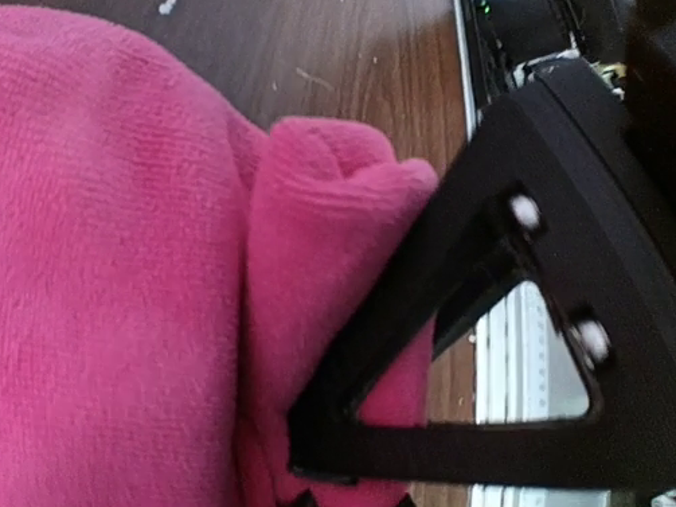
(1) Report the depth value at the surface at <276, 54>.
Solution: The camera is 13.3 centimeters from the surface at <276, 54>.
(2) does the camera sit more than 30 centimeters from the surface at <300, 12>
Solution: Nope
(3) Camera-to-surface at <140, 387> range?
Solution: That's 6.6 centimeters.
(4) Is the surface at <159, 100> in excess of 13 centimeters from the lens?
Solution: Nope
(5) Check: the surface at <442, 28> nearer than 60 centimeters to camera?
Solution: Yep
